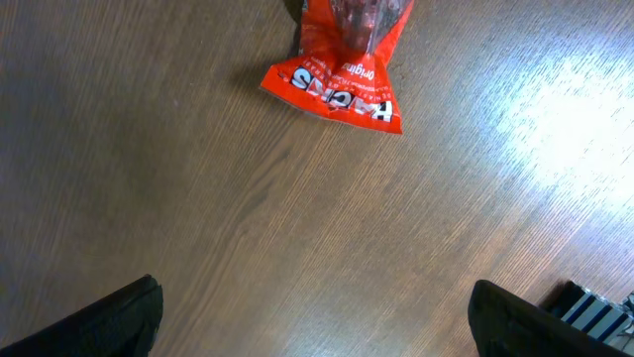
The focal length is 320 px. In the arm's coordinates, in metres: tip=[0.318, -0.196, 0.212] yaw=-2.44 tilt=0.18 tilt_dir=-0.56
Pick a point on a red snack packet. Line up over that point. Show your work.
Red snack packet: at (331, 80)
Spot straight below the gripper: (328, 155)
Offset right in the picture ≈ 0.003 m
Offset up in the picture ≈ 0.067 m
Picture right, in the arm's axes = (cos(yaw), sin(yaw)) = (cos(-2.44), sin(-2.44)) = (-0.764, -0.645)
Picture up, in the arm's axes = (-sin(yaw), cos(yaw)) = (0.645, -0.764)
Move = offset right × picture right + offset up × picture up = 0.003 × (-0.764, -0.645) + 0.067 × (0.645, -0.764) = (0.041, -0.053) m
New position = tip + move = (0.318, -0.196) + (0.041, -0.053) = (0.359, -0.249) m
Length of the move = √(0.041² + (-0.053)²) = 0.067 m
Lined up already (within 0.02 m)? 0.067 ≥ 0.02, so no
